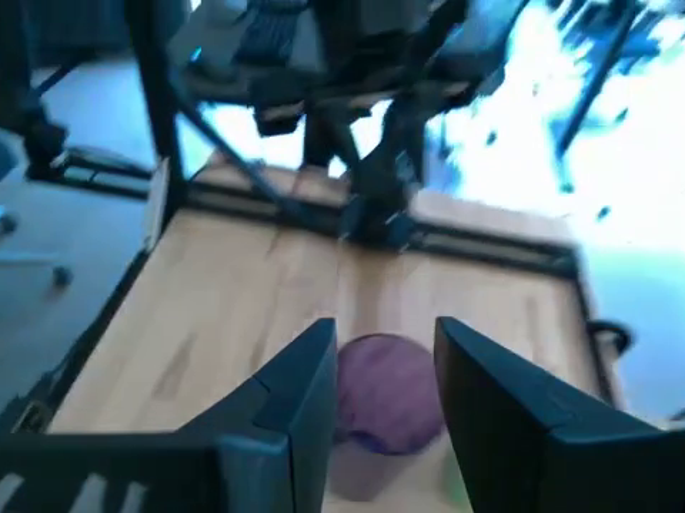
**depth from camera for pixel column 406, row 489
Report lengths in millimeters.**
Its depth is about 425 mm.

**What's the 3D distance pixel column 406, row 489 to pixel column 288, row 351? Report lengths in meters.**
My estimate is 0.401 m.

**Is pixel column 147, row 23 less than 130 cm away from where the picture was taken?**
Yes

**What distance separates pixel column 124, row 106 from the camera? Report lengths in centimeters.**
268.8 cm or so.

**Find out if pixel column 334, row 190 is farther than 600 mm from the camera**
Yes

